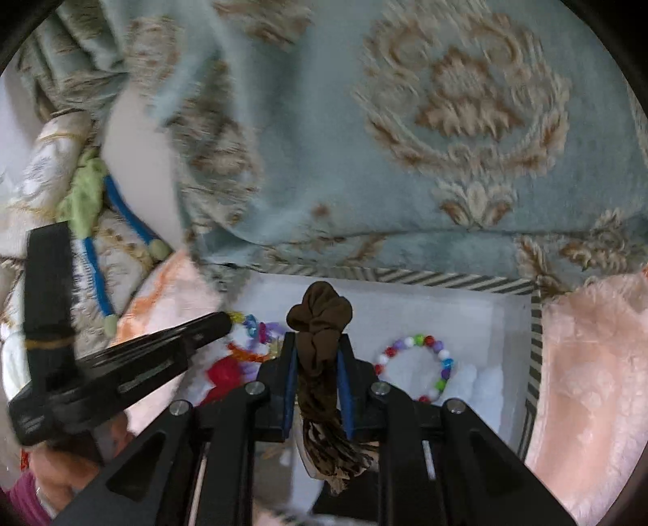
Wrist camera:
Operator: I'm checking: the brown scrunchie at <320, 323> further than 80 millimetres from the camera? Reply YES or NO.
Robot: YES
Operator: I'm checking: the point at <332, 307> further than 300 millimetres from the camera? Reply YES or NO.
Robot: NO
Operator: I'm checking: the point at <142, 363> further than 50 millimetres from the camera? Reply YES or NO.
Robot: YES
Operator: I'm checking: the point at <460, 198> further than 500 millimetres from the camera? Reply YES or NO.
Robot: NO
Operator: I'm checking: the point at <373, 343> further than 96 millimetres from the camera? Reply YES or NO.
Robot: YES
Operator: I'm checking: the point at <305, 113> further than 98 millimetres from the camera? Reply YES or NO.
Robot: YES
